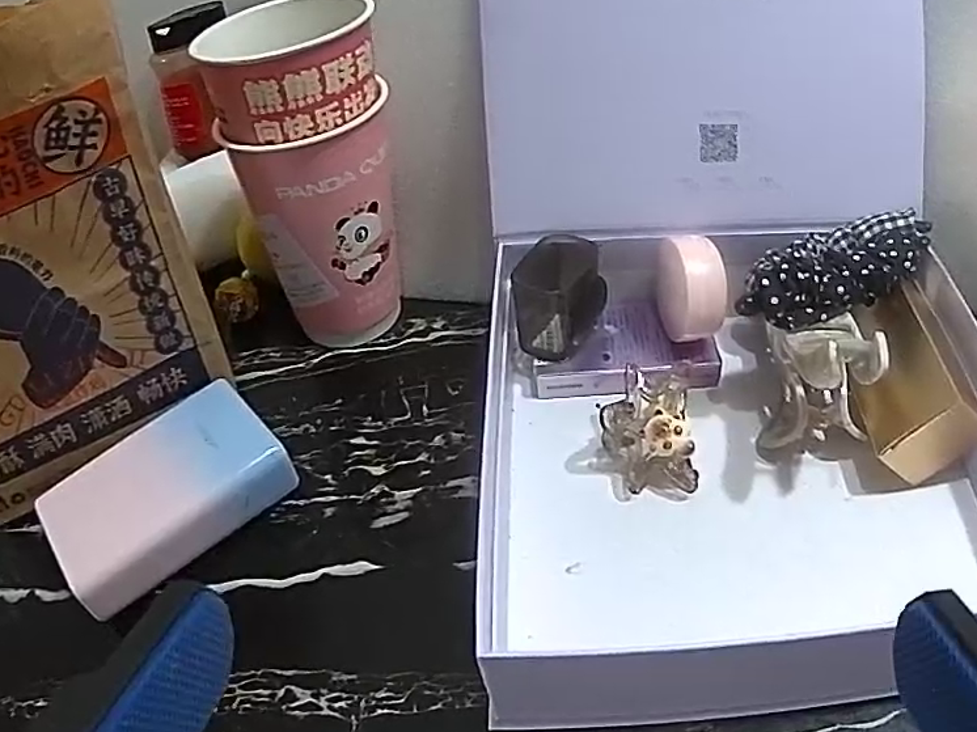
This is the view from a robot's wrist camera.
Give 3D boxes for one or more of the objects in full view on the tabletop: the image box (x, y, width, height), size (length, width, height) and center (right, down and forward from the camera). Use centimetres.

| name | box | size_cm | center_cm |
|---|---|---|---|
| pink blue power bank | [35, 382, 262, 237] | [11.6, 6.8, 3.3] | [-15.0, 6.7, 35.0] |

